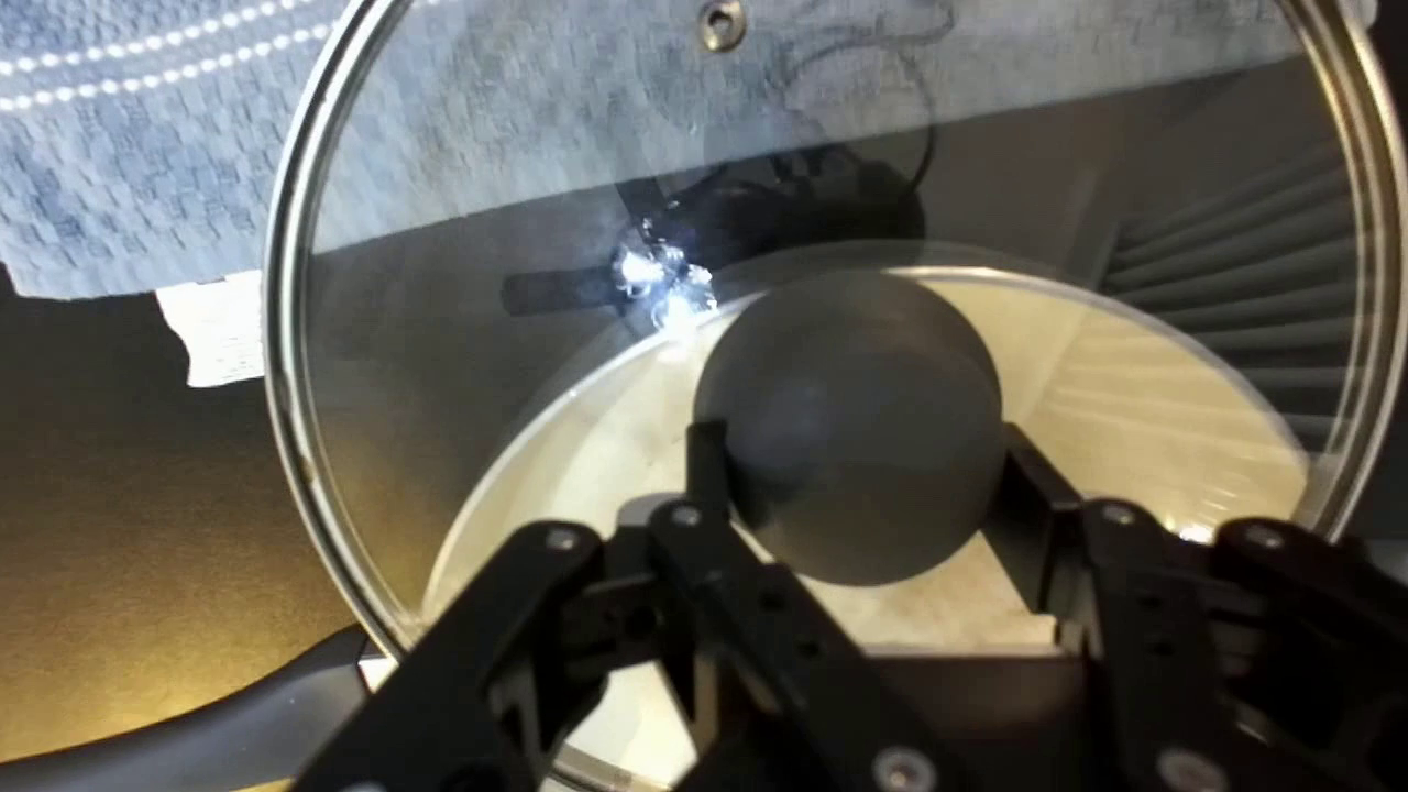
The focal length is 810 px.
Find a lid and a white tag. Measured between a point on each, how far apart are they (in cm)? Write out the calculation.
Lid: at (574, 172), depth ≈ 24.9 cm
White tag: at (212, 309), depth ≈ 26.4 cm
Difference across the image ≈ 12.7 cm
Depth difference = 26.4 - 24.9 = 1.5 cm
Total distance = sqrt(difference across the image^2 + depth difference^2) = sqrt(12.7^2 + 1.5^2) = 12.8 cm
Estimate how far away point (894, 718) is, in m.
0.075
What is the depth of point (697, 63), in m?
0.238
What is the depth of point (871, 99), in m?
0.244
